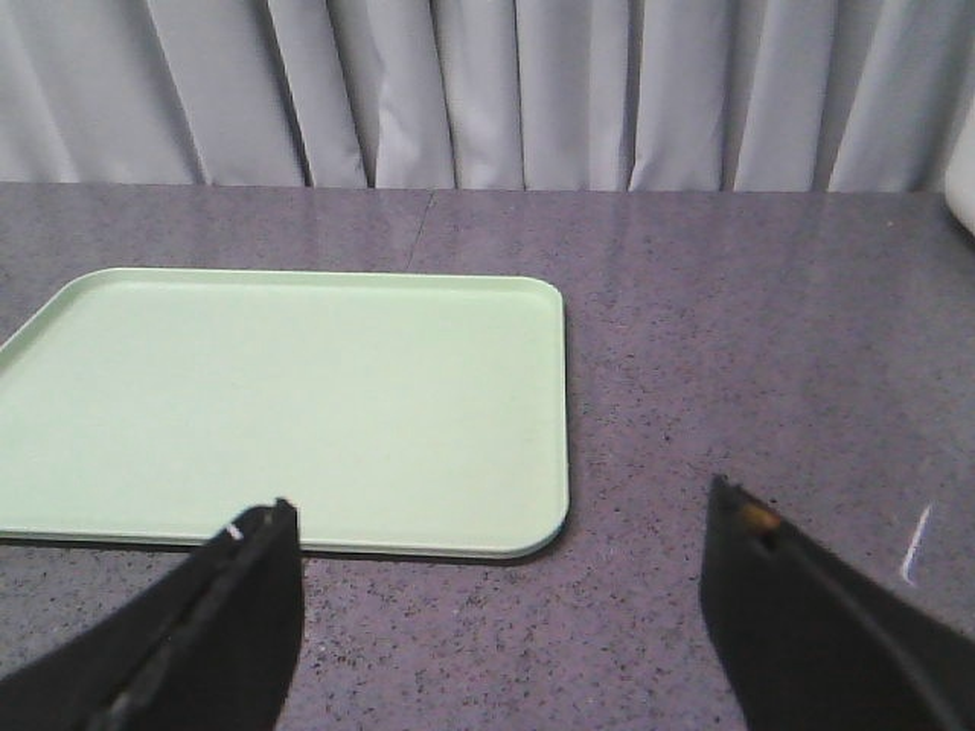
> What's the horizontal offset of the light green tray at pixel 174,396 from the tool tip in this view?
19.9 cm to the left
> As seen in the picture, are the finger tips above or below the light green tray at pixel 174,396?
below
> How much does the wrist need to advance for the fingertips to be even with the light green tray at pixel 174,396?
33.3 cm
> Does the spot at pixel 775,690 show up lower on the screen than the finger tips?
yes
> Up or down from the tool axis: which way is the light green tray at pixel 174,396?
down
